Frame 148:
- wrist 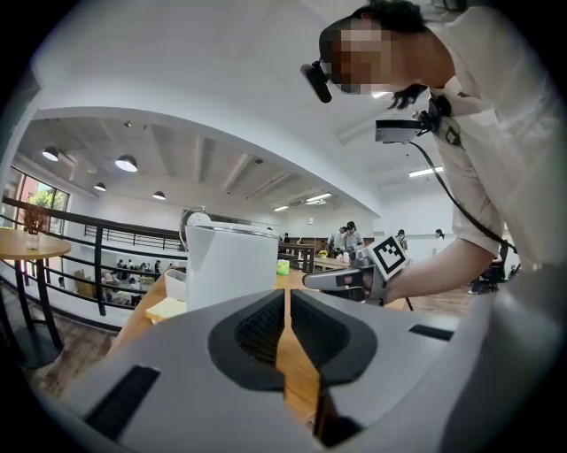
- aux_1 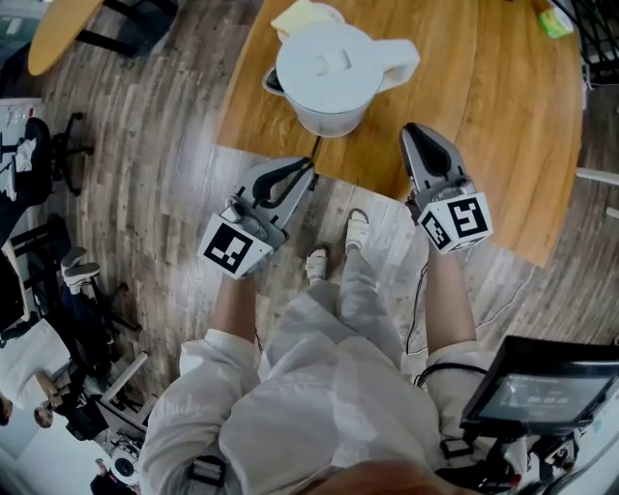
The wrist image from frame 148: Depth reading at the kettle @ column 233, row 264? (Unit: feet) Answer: 0.5
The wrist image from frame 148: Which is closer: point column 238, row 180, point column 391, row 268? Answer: point column 391, row 268
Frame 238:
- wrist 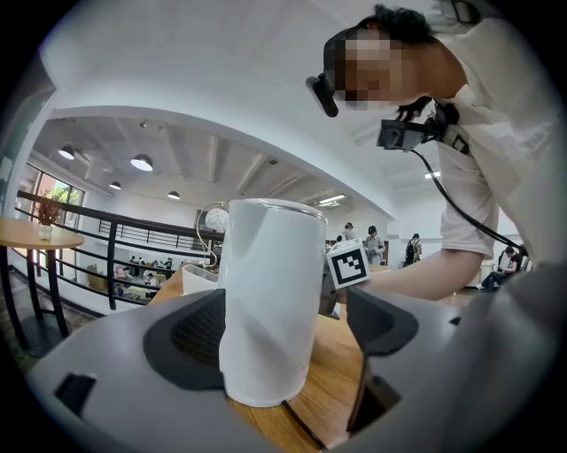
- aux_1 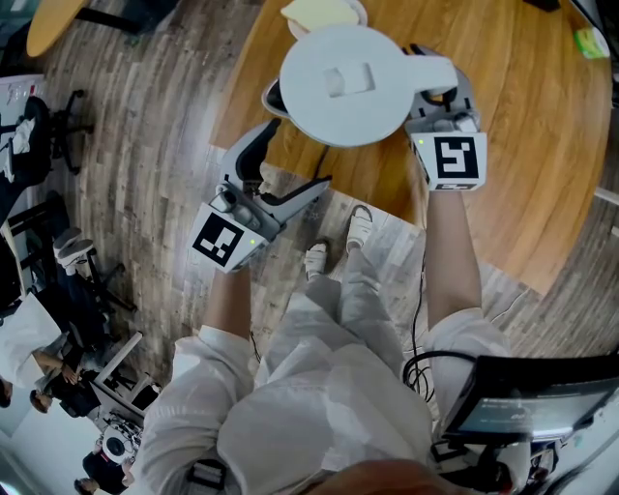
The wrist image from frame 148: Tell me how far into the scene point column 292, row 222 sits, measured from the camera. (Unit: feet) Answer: 22.9
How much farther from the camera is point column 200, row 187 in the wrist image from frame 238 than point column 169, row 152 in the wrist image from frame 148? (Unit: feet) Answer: 7.7
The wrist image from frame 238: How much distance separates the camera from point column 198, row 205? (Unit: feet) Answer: 18.6
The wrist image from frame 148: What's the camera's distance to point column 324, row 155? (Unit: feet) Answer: 7.9
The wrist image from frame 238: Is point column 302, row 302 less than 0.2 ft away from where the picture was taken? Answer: no
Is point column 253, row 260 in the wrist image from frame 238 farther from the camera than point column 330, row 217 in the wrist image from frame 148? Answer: no
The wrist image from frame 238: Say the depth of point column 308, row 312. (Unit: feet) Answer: 0.4
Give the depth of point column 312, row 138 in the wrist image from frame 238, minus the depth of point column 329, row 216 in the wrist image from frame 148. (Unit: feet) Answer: -12.4
